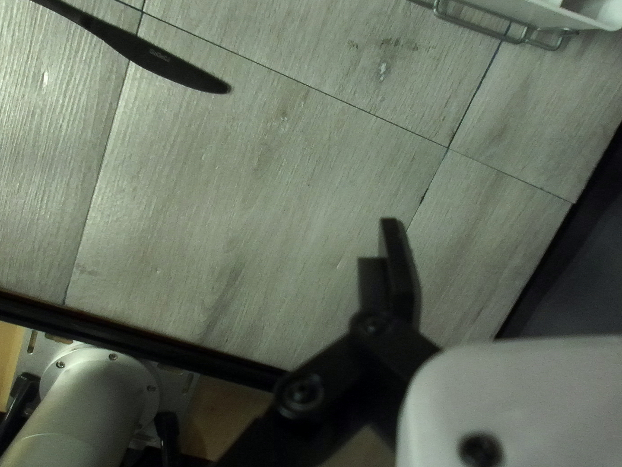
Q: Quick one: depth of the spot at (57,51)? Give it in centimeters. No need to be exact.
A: 42 centimeters
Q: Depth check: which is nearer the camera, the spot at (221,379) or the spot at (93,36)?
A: the spot at (93,36)
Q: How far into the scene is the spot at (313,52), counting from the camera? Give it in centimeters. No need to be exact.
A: 43 centimeters
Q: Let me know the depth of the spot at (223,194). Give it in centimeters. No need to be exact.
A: 47 centimeters
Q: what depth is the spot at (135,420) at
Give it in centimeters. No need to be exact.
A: 50 centimeters
